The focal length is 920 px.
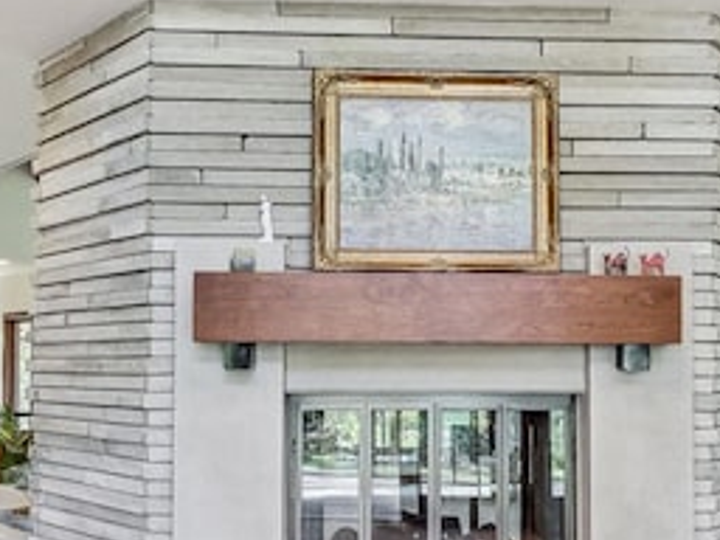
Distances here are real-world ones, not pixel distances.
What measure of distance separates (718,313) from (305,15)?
1.95 metres

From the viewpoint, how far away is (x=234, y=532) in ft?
10.9

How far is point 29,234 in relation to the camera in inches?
372

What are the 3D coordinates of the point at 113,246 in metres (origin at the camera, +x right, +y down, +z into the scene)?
(-0.96, -0.08, 3.71)

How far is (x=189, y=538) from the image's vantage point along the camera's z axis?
11.0ft

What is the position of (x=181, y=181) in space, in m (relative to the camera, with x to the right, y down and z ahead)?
(-0.65, -0.32, 3.52)

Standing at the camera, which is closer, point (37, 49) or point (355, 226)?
point (355, 226)

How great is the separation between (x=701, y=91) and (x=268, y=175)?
168 centimetres

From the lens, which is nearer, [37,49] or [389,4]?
[389,4]

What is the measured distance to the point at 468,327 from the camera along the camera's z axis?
127 inches

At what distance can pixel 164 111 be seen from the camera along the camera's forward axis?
3540mm

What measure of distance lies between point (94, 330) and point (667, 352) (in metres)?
2.28

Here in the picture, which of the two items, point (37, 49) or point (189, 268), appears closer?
point (189, 268)

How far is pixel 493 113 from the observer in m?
3.48

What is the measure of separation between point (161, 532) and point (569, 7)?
2.48 metres

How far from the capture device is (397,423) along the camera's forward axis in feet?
11.6

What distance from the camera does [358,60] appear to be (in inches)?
139

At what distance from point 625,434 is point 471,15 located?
1683 mm

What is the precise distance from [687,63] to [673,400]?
1.29 meters

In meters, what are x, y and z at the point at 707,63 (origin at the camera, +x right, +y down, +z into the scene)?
(1.33, -0.78, 3.52)

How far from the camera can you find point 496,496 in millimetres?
3515
